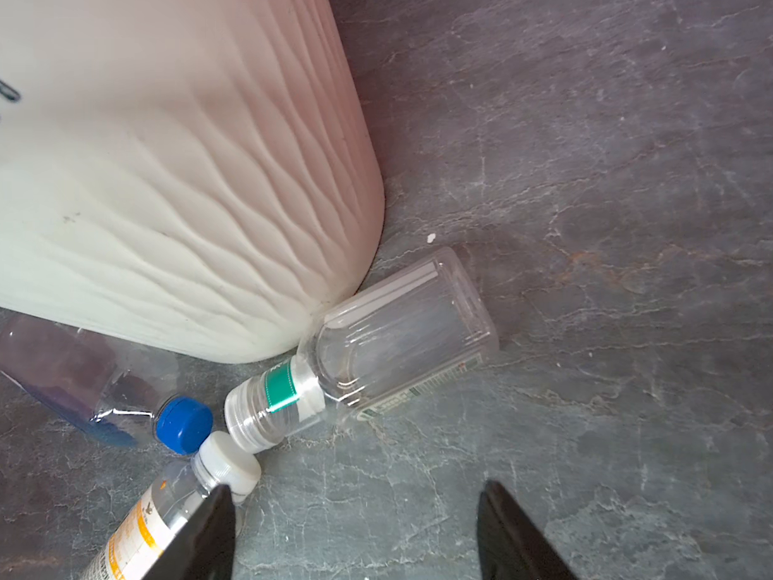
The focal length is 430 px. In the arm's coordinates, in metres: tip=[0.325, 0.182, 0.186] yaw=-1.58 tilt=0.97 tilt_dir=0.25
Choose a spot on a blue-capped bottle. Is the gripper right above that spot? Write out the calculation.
Blue-capped bottle: at (102, 380)
Spot straight below the gripper: (454, 496)
Error right in the image ≈ -0.206 m
Error up in the image ≈ 0.064 m
Image right, in the arm's axes = (cos(yaw), sin(yaw)) = (cos(-1.58), sin(-1.58)) = (-0.009, -1.000)
Image up, in the arm's axes = (-sin(yaw), cos(yaw)) = (1.000, -0.009)
Move = error right × image right + error up × image up = -0.206 × (-0.009, -1.000) + 0.064 × (1.000, -0.009) = (0.066, 0.205) m
New position = tip + move = (0.325, 0.182) + (0.066, 0.205) = (0.391, 0.387) m
Distance to move = √(0.066² + 0.205²) = 0.215 m
Lined up (within 0.02 m)? 0.215 ≥ 0.02, so no
